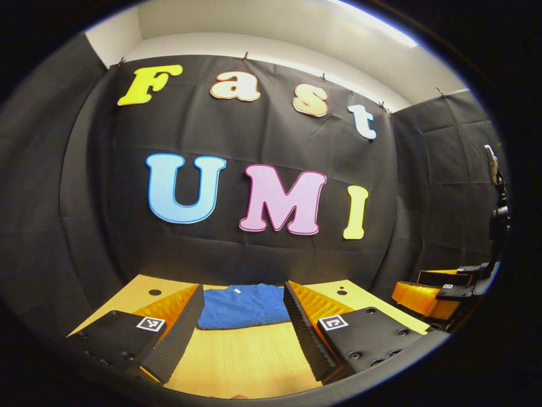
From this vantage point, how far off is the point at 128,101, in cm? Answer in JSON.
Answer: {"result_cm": 52.8}
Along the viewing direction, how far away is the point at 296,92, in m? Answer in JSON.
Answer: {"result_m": 0.739}
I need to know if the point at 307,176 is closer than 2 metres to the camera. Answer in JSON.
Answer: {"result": true}
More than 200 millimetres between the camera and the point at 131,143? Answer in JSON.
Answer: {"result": true}
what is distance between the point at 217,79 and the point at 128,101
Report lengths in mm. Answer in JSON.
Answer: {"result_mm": 454}
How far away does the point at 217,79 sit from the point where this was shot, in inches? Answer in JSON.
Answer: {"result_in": 24.8}
